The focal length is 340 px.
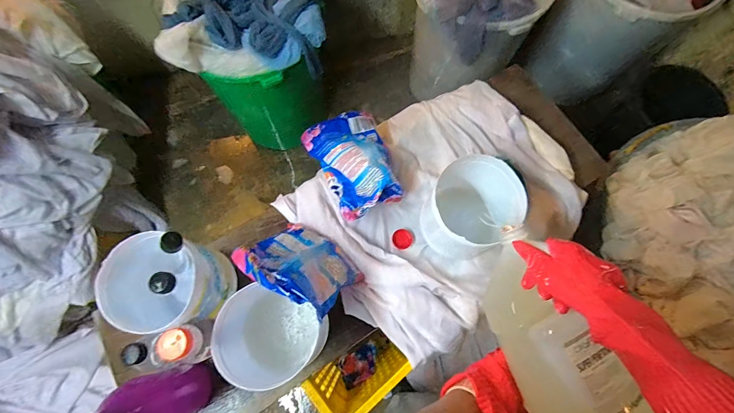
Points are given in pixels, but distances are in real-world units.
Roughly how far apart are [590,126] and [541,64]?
0.321 metres

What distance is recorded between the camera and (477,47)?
3.300ft

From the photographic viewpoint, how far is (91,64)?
3.463 feet

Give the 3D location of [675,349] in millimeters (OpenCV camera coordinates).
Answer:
(291, 135, 316)

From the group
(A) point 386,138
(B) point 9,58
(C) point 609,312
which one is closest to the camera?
(C) point 609,312

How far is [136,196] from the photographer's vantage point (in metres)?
1.235

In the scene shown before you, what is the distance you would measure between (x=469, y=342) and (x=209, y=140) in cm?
130.3

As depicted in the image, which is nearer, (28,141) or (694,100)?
(28,141)

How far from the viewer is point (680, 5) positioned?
3.289 ft

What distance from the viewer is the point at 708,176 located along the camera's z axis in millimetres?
874

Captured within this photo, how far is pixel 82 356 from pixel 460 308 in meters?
1.174

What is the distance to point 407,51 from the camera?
58.21 inches

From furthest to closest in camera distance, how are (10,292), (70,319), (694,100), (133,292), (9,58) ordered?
1. (694,100)
2. (70,319)
3. (10,292)
4. (9,58)
5. (133,292)

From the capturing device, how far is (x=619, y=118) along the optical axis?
4.094ft

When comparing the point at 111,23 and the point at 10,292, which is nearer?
the point at 10,292

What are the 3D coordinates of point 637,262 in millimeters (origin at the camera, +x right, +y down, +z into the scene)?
(663, 138, 823)

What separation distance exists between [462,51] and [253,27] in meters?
0.626

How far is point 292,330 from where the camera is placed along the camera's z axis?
60.9 centimetres

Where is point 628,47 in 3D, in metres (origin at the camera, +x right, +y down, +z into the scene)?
(0.831, -0.505, 1.068)

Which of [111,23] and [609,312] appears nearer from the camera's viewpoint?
[609,312]

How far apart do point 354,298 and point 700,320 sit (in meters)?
0.798

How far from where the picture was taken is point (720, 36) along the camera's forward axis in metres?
1.074

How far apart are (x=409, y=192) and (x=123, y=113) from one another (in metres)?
1.146
